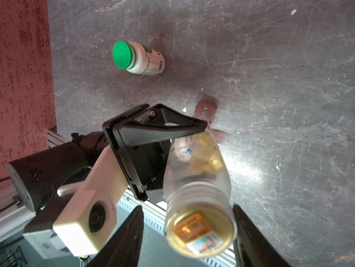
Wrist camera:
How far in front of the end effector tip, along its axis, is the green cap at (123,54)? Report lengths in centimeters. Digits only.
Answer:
21.7
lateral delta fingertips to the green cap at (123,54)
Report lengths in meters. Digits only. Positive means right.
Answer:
-0.100
